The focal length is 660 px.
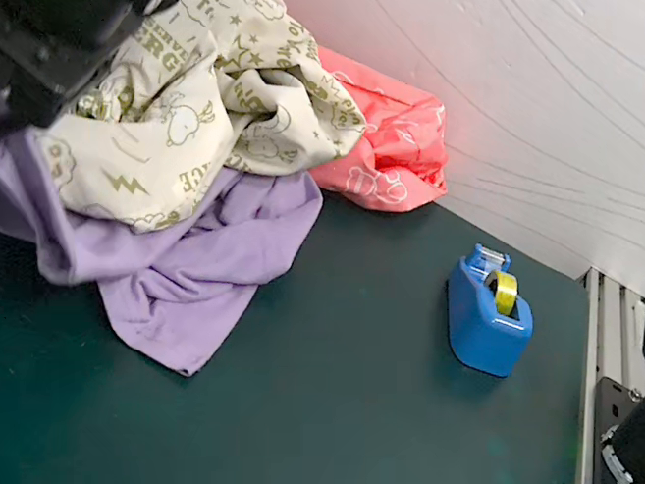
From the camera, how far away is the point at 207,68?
0.527 m

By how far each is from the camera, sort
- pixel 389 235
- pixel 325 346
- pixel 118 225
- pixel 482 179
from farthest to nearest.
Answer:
pixel 482 179 > pixel 389 235 > pixel 325 346 > pixel 118 225

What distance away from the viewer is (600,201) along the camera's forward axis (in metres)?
0.781

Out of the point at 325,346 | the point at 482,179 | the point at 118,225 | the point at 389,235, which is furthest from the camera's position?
the point at 482,179

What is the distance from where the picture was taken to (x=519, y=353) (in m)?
0.559

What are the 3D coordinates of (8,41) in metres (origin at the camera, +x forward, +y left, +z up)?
(0.301, 0.122, 0.072)

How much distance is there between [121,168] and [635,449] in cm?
42.8

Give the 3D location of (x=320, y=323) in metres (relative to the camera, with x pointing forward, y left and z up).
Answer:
(0.546, -0.001, -0.065)

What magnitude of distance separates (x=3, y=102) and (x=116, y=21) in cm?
7.3

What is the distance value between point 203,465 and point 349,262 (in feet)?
0.894

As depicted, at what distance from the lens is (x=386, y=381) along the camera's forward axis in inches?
20.32

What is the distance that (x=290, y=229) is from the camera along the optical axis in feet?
1.912

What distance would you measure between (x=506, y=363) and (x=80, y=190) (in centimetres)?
35.6

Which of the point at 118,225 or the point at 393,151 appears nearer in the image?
the point at 118,225

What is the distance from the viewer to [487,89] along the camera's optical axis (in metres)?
0.777

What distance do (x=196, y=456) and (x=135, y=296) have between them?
0.408 ft

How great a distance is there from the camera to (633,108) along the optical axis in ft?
2.388

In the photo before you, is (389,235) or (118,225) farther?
(389,235)

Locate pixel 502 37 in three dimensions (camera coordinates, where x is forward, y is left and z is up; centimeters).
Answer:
(75.0, -20.5, 20.9)

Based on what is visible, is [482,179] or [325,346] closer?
[325,346]

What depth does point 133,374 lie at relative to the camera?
0.438 metres

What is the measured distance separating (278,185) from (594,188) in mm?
411

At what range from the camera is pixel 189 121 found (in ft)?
1.654
